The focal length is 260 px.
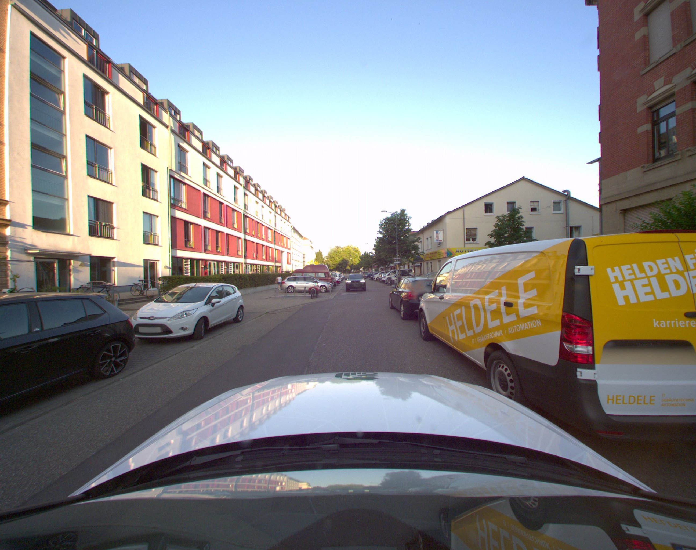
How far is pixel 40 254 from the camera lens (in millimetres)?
12940

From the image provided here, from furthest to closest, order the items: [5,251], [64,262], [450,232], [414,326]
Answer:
[450,232] > [64,262] > [5,251] > [414,326]

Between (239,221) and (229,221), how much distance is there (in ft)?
9.55

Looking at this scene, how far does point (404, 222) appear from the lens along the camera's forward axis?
106 feet

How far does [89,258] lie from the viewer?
1531cm

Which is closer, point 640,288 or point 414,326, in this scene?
point 640,288

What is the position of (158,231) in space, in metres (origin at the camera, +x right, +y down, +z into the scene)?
(-15.62, -3.31, 20.91)

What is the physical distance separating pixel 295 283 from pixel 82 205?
13.8 m

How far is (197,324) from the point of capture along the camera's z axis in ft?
22.6

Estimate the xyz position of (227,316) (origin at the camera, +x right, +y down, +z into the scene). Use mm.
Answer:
(-4100, 1384, 8477)

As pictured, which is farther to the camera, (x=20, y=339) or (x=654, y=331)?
(x=20, y=339)

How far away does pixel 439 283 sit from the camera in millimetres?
5234

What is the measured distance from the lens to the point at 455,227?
97.8ft

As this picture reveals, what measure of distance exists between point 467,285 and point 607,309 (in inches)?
71.9

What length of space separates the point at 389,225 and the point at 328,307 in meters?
21.5

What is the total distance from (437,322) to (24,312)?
6.37 metres

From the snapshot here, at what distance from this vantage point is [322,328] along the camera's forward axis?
7301mm

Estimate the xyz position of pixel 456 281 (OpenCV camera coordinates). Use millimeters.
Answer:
(1693, 127, 4269)

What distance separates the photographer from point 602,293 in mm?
2072

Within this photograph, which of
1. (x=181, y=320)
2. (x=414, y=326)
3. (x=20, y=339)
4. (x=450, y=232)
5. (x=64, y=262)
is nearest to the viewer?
(x=20, y=339)

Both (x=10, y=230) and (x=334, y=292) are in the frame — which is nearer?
(x=10, y=230)

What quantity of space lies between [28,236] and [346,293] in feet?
56.6

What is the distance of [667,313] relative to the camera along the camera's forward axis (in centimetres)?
202
